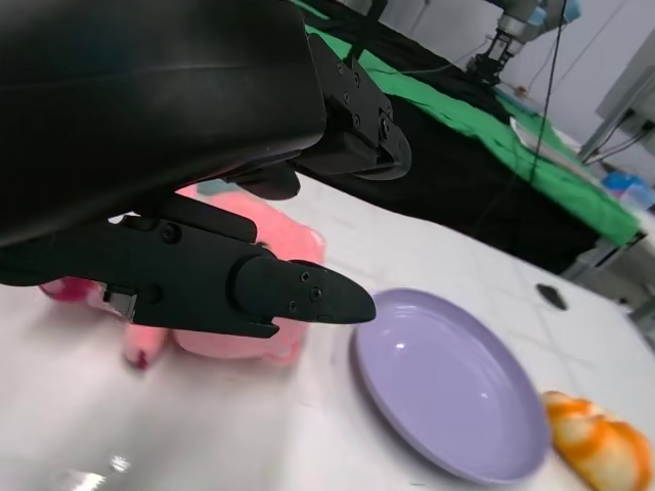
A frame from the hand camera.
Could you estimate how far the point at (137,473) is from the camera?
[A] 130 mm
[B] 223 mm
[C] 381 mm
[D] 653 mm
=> [B] 223 mm
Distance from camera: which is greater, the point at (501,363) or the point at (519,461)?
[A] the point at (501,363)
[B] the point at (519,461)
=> [A] the point at (501,363)
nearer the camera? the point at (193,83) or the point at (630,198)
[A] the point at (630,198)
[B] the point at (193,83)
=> [B] the point at (193,83)
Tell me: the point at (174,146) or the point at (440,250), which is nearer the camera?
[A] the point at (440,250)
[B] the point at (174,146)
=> [B] the point at (174,146)
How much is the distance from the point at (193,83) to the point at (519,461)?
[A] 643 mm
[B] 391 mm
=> [B] 391 mm
